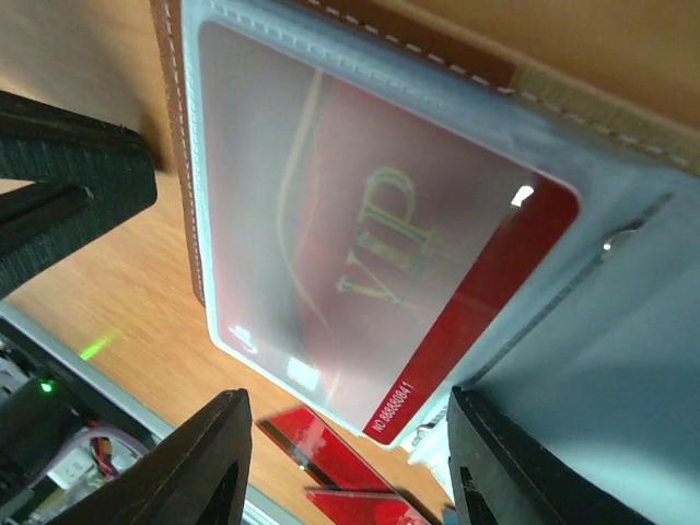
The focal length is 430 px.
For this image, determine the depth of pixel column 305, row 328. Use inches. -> 3.7 inches from the camera.
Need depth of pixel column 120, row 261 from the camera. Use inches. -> Somewhere near 6.3 inches.
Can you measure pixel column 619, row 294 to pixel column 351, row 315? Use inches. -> Looks like 1.7 inches.
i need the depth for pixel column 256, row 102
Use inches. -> 2.5 inches, roughly.
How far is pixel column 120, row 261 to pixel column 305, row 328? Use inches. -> Somewhere around 4.0 inches.
